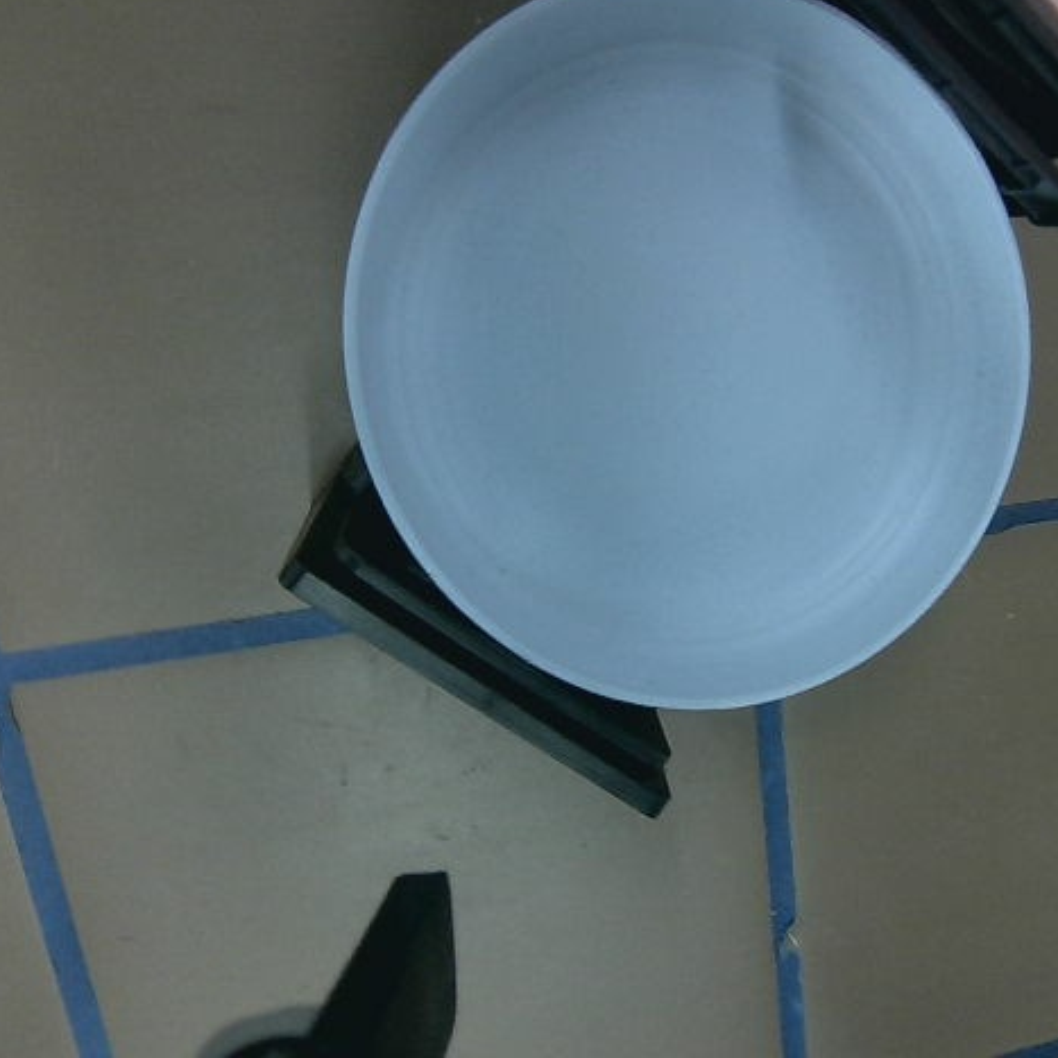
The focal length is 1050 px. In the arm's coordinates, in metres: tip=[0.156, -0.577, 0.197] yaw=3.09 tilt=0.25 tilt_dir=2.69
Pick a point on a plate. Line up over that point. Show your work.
Plate: pixel (689, 320)
Spot straight below the gripper: (608, 605)
Error right in the image ≈ 0.030 m
Error up in the image ≈ 0.082 m
Image right, in the arm's axes = (cos(yaw), sin(yaw)) = (cos(3.09), sin(3.09)) = (-0.999, 0.052)
Image up, in the arm's axes = (-sin(yaw), cos(yaw)) = (-0.052, -0.999)
Move = error right * image right + error up * image up = 0.030 * (-0.999, 0.052) + 0.082 * (-0.052, -0.999) = (-0.034, -0.080) m
New position = tip + move = (0.156, -0.577) + (-0.034, -0.080) = (0.122, -0.657) m
Length of the move = sqrt((-0.034)^2 + (-0.080)^2) = 0.087 m
Lined up before the move (within 0.02 m)? 0.087 >= 0.02, so no
